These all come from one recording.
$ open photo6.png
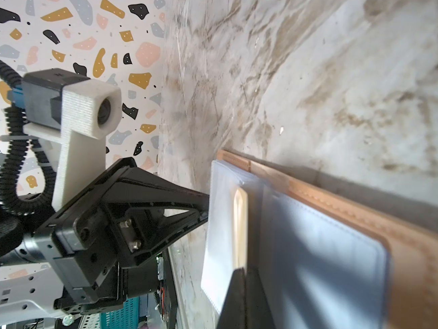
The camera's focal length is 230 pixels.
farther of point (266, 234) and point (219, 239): Point (219, 239).
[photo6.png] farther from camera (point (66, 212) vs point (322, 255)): Point (66, 212).
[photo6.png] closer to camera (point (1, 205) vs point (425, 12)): Point (425, 12).
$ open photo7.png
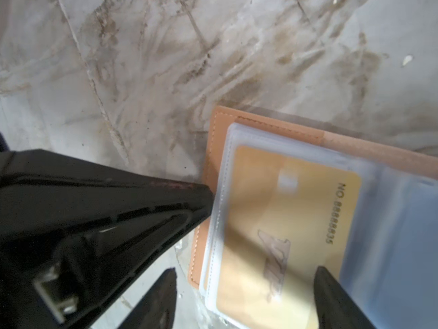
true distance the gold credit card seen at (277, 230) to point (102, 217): 2.8 in.
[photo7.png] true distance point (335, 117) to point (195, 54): 3.3 in.
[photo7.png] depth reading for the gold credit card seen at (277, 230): 4.1 in.
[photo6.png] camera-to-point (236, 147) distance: 6.4 in.
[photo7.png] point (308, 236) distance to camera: 3.8 in.
